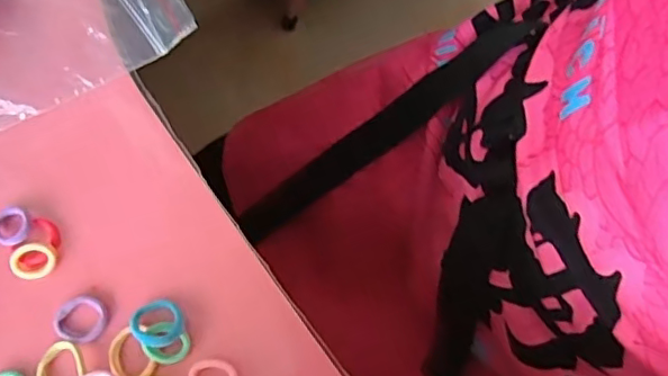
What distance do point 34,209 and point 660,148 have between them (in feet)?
0.92

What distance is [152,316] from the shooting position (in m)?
0.29

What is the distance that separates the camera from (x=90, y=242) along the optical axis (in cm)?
30.9

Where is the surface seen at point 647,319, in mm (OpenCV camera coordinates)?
(155, 65, 318)

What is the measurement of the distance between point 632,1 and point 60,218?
10.88 inches

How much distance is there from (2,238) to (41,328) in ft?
0.15

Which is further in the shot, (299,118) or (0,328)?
(299,118)

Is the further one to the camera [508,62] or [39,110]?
[508,62]

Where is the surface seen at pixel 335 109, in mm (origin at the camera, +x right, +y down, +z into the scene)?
(1, -70, 568)

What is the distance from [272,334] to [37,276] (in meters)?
0.12

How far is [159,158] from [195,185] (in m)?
0.02

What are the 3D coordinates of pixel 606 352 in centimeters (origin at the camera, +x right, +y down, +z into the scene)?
(15.7, 9.5, 37.0)

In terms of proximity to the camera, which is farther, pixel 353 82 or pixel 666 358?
pixel 353 82

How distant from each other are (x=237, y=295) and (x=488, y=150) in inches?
8.17

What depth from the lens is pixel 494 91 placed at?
0.46 metres

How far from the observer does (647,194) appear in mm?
260

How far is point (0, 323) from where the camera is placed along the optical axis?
0.29 meters

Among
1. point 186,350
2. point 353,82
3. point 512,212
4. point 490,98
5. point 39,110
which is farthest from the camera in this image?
point 353,82

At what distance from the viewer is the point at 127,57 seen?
321 millimetres

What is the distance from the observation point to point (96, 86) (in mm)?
324

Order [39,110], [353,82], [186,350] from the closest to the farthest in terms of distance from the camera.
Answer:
[186,350] → [39,110] → [353,82]

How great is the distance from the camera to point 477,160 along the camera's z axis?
0.43 metres

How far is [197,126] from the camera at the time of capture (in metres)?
1.00
